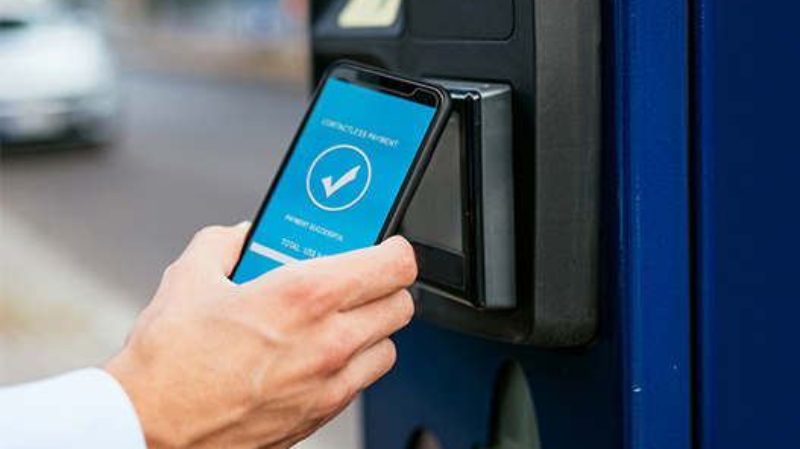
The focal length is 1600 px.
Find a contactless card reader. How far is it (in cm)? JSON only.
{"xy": [468, 200], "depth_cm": 74.6}
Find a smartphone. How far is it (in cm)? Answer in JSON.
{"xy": [346, 169], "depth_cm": 73.6}
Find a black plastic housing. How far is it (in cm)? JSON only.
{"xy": [486, 12], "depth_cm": 75.9}
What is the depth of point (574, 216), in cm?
74.3
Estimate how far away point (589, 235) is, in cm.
74.7
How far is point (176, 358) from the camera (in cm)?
65.2
